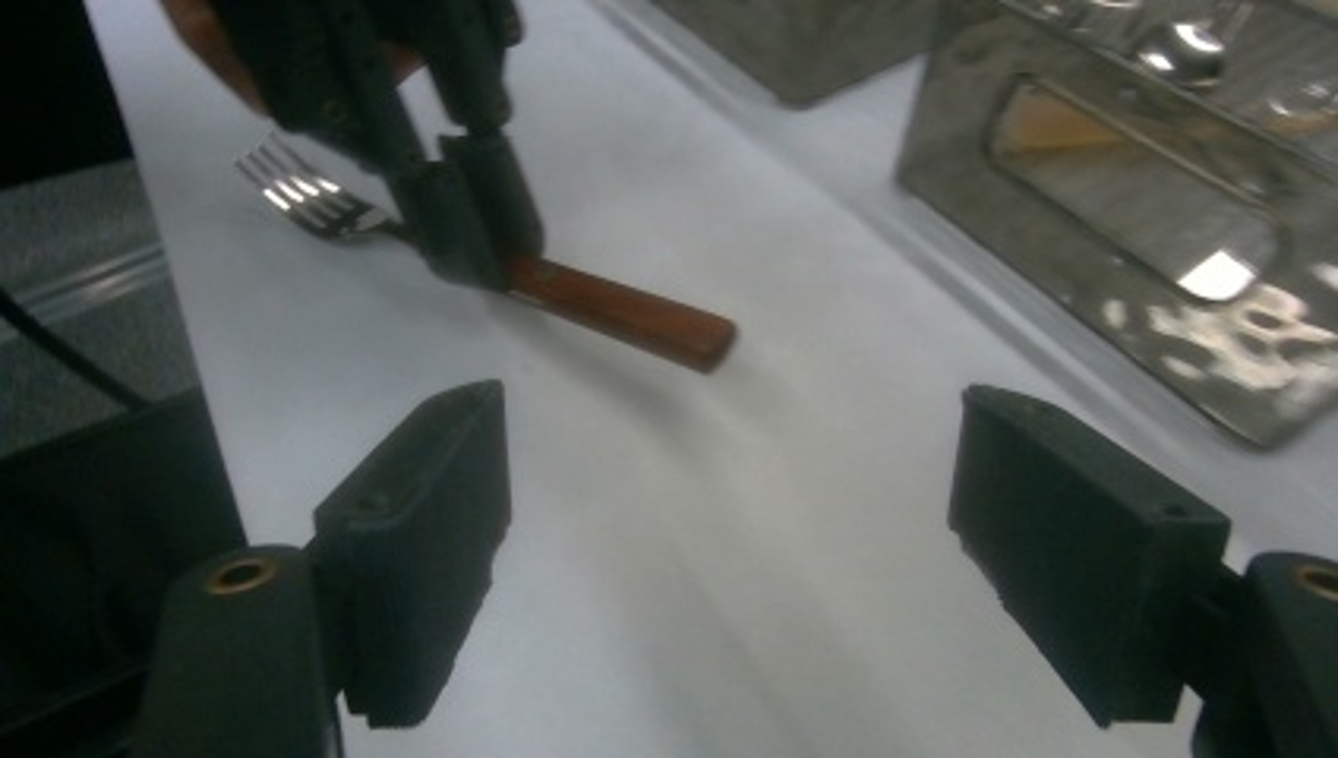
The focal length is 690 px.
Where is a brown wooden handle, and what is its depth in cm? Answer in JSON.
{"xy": [680, 333], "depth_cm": 18.5}
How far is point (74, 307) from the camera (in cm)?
111.1
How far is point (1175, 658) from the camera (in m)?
0.069
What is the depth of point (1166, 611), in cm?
6.8
